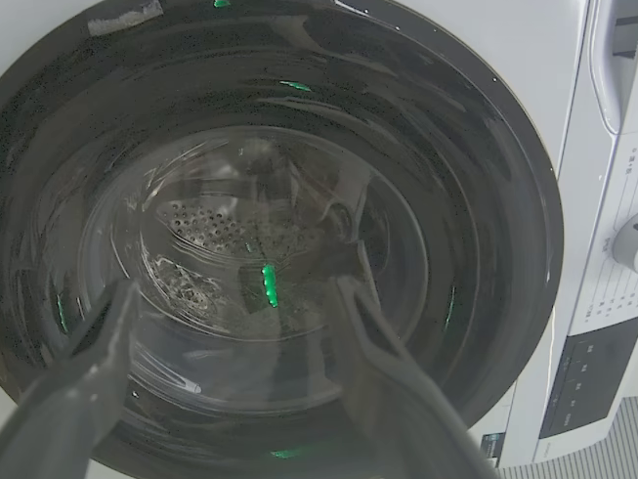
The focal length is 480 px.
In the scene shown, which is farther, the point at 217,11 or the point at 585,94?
the point at 585,94

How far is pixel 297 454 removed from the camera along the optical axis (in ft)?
1.636

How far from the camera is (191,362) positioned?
0.500 m

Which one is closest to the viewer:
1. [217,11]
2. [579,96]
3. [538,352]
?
[217,11]

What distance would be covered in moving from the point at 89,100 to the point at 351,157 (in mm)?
196

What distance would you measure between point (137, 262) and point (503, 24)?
0.349 m

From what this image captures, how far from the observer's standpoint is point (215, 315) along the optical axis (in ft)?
1.621

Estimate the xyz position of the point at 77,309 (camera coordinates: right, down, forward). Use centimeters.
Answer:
(-22.3, 6.5, 41.4)

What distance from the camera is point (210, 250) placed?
1.479 ft

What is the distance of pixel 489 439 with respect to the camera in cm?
57.6

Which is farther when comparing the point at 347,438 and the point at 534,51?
the point at 347,438

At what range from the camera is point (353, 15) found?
11.96 inches

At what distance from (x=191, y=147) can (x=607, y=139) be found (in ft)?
1.080

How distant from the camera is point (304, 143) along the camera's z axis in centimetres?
37.9

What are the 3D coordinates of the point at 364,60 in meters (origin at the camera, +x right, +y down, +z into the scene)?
(0.028, -0.115, 0.321)

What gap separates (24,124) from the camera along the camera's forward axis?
311 millimetres

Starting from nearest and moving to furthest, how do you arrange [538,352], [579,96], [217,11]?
[217,11]
[579,96]
[538,352]

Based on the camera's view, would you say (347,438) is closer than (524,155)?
No

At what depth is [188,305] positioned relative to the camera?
1.586 feet

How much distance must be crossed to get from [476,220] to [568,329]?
0.675 feet

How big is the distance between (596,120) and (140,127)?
34.8cm

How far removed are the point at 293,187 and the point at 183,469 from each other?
32.7cm

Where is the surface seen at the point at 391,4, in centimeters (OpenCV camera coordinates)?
(4.3, -14.4, 30.7)
